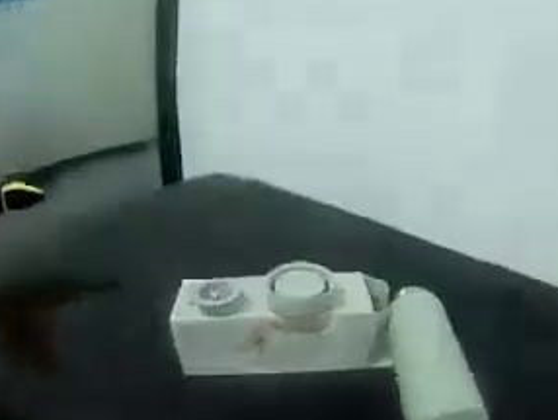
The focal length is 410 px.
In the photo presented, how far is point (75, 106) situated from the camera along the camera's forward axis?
0.920 m

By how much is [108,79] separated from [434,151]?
0.809 meters

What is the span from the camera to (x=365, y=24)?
0.614 meters

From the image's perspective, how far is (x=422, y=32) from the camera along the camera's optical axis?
54.6 centimetres

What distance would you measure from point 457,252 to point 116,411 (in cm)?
51.0

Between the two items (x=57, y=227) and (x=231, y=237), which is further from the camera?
(x=57, y=227)

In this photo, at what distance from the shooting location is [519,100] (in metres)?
0.466

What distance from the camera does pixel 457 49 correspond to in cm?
51.4

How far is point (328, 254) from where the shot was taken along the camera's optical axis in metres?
0.589

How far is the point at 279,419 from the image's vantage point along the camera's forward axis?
31.1 cm

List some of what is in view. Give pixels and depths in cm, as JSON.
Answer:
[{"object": "round lid", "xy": [303, 286], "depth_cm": 34.5}, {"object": "box", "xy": [276, 333], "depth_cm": 33.4}]

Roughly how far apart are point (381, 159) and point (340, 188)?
0.359 ft

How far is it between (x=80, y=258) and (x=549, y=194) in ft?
2.300

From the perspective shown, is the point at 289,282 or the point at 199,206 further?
the point at 199,206

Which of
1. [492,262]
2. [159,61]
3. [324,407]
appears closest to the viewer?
[324,407]

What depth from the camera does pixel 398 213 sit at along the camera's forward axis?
0.660 meters

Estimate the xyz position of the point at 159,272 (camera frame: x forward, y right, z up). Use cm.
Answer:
(55.8, -17.0, -8.1)

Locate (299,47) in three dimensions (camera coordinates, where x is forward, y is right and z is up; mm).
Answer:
(725, 26, 301)
